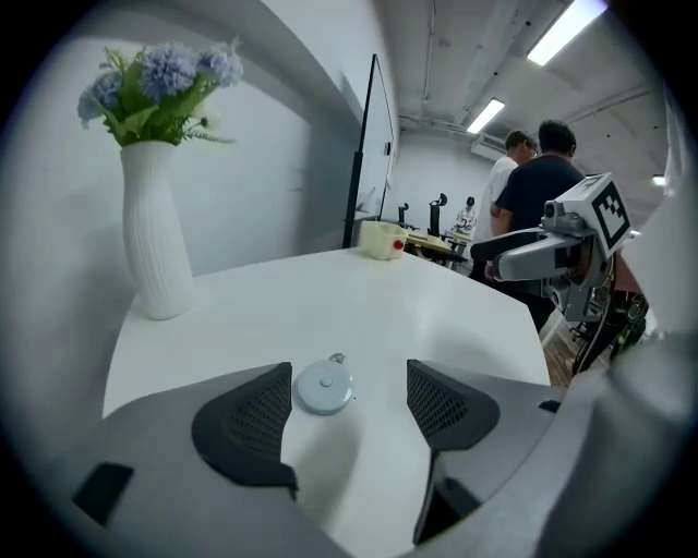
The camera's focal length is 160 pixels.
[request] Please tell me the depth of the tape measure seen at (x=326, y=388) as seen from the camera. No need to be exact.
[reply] 13 centimetres
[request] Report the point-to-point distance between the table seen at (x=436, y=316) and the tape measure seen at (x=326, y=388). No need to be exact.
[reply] 23 centimetres
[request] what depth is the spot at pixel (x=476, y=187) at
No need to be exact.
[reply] 321 centimetres
